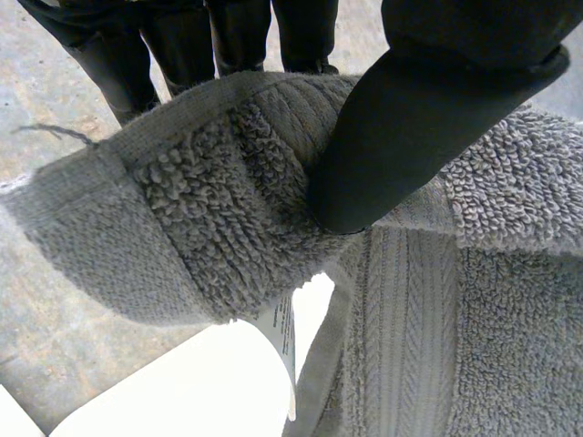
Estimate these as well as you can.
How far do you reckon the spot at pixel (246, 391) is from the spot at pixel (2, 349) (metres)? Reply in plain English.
Measured point to point, the spot at pixel (246, 391) and the spot at pixel (2, 349) are 0.422 m apart.
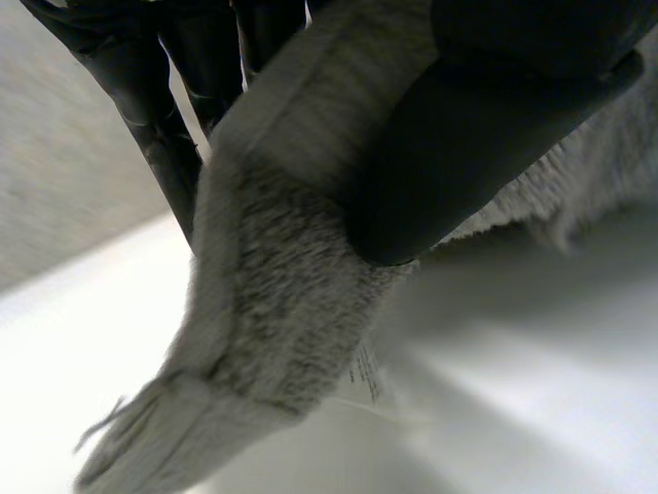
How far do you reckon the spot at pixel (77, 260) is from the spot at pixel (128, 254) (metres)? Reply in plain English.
Measured point to point, the spot at pixel (77, 260) and the spot at pixel (128, 254) are 0.104 m apart.
